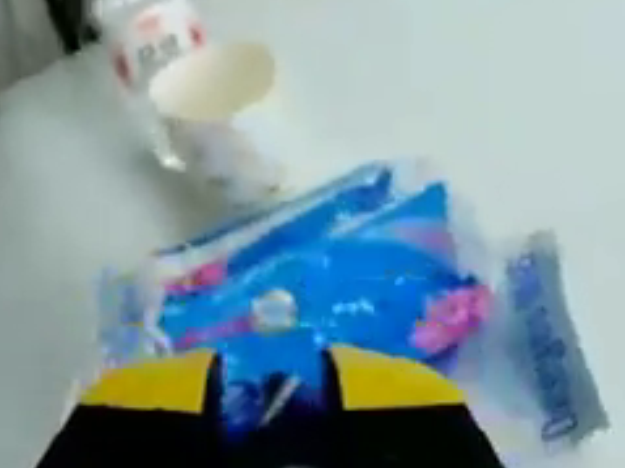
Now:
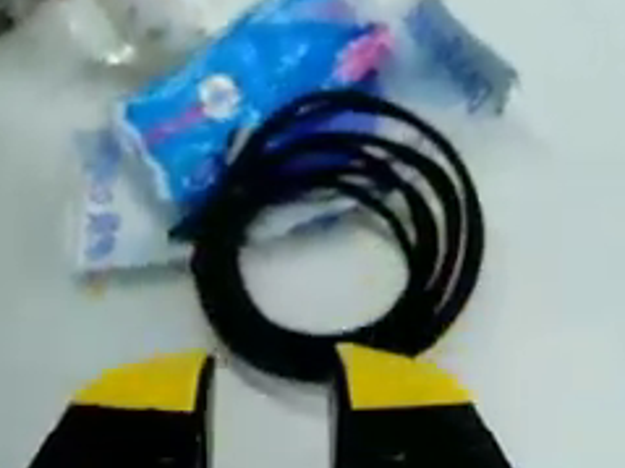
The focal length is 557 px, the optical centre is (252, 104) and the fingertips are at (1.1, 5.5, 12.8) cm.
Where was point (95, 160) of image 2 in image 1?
[113, 329]
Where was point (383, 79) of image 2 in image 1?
[464, 355]
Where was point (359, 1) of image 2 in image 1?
[465, 240]
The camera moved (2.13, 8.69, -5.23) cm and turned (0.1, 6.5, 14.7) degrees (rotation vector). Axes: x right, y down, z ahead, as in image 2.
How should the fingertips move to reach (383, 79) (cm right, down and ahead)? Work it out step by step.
Same point in image 1: (464, 355)
Lens distortion: too large to triangulate
Estimated depth ≈ 25.0 cm
Right of the camera = (x - centre x) × depth / focal length = (383 - 252) × 25.0 / 557 = 5.9 cm
Down from the camera = (y - centre y) × depth / focal length = (79 - 104) × 25.0 / 557 = -1.1 cm
From the fingertips = (right, down, depth) - fingertips = (5.9, -1.1, 25.0) - (1.1, 5.5, 12.8) = (4.8, -6.6, 12.2) cm
Between the fingers? no
